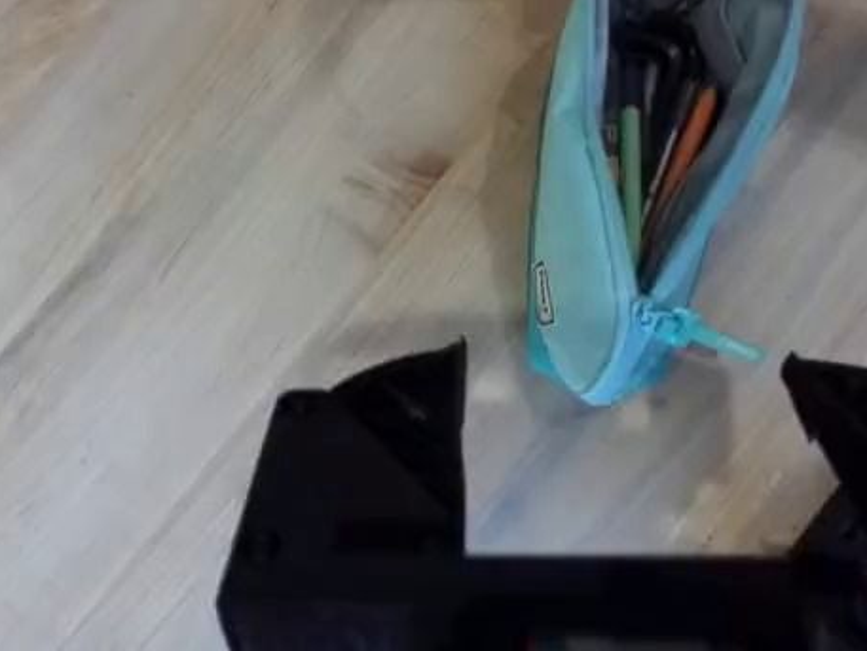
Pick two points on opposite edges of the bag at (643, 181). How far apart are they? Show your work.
Physical size ~ 9.5 cm
Opposite edges: (537, 167), (735, 193)
Size in pixels = sqrt((735 - 537)**2 + (193 - 167)**2) = 200 px
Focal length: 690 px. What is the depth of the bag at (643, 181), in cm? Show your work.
Distance from the camera = focal length * physical size / size in pixels = 690 * 9.5 / 200 = 32.8 cm
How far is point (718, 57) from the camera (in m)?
0.372
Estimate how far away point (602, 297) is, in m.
0.320
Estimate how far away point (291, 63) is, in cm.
41.9
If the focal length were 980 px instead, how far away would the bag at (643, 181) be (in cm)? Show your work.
Distance from the camera = focal length * physical size / size in pixels = 980 * 9.5 / 200 = 46.5 cm
